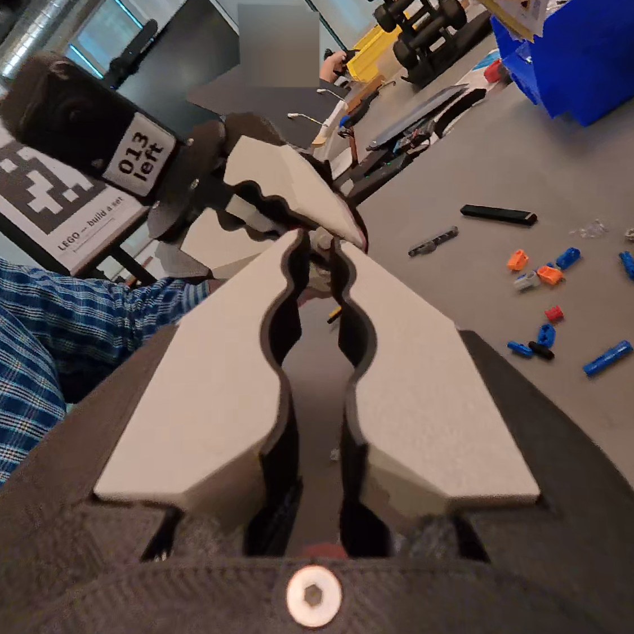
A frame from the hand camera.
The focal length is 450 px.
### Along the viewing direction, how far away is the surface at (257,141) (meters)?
Approx. 0.203 meters.

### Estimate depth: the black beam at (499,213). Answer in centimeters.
Approx. 38.3 centimeters.

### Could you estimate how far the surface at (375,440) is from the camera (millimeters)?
Approx. 73 millimeters.

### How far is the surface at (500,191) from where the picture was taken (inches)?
Approx. 16.7 inches.

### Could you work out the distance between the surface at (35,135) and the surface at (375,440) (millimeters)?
Approx. 214 millimeters.

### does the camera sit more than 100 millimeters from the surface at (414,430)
Nope.

